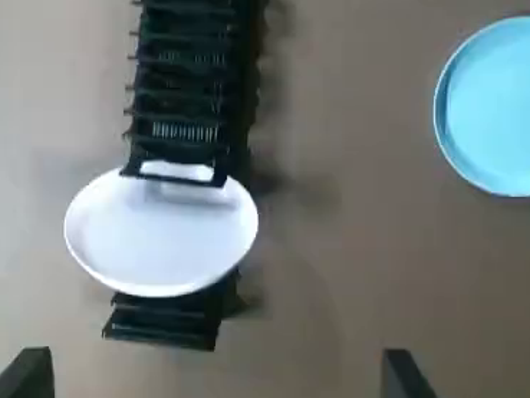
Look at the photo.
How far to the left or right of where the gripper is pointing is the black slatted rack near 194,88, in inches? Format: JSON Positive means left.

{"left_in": 2.0}

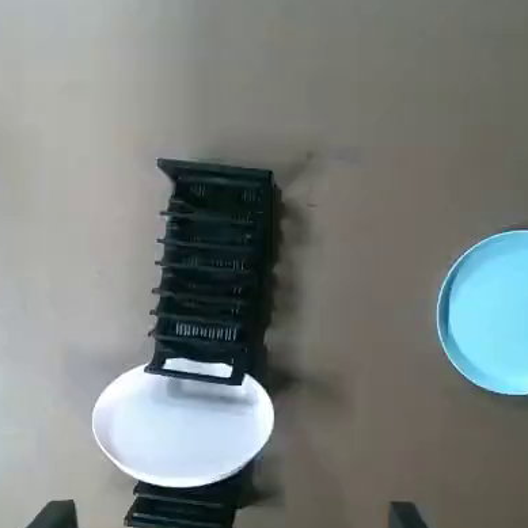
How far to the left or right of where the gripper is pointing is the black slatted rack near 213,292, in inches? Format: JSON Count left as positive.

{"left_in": 2.0}

